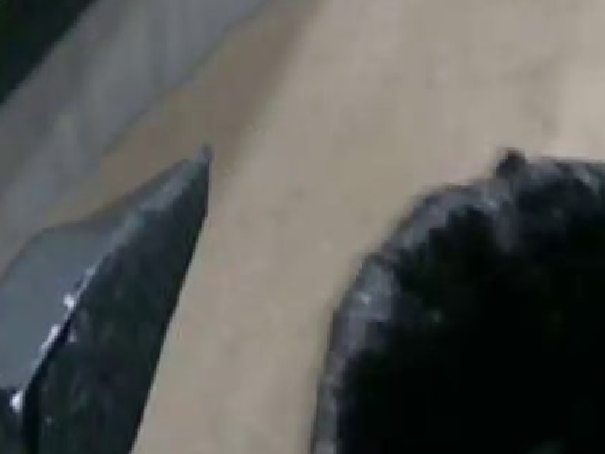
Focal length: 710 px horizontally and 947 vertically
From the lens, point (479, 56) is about 83.6 centimeters away.
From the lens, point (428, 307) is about 33.1 centimeters away.
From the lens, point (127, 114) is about 73.1 centimeters away.
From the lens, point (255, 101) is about 79.4 centimeters away.
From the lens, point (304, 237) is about 68.7 centimeters away.
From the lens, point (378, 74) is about 81.6 centimeters away.
